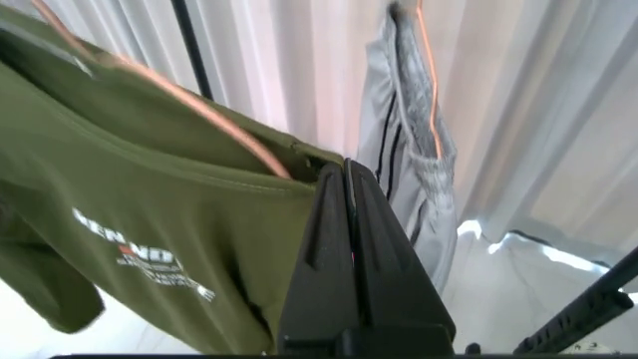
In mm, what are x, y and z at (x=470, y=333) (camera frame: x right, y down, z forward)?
(525, 534, 1100)

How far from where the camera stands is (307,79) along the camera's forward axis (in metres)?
1.350

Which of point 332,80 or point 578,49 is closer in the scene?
point 578,49

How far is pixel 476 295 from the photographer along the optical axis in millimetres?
1190

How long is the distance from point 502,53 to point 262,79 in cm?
103.2

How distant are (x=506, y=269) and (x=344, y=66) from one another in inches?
39.89

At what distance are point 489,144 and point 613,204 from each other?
1.460 feet

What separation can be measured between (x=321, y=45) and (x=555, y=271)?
1.254 m

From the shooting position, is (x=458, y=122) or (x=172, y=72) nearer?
(x=458, y=122)

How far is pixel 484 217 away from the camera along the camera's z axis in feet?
4.366

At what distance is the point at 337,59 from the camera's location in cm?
121.8

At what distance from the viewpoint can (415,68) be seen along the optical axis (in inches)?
13.41

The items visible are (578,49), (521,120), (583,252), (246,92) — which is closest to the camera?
(578,49)

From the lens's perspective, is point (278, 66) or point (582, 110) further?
point (278, 66)

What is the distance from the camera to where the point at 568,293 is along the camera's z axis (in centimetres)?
116.8

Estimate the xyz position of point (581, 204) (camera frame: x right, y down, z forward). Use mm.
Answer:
(925, 90, 1114)

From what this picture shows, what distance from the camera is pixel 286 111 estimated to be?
4.625 feet

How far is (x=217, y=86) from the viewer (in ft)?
5.193

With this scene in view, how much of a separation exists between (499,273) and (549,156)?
514 millimetres

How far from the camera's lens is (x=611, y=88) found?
0.806 metres

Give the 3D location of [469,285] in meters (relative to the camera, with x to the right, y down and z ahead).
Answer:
(0.575, 0.406, 1.218)

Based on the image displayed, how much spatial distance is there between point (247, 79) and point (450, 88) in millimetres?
983

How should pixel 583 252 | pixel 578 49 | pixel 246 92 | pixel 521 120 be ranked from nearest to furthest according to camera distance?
pixel 578 49 → pixel 521 120 → pixel 583 252 → pixel 246 92
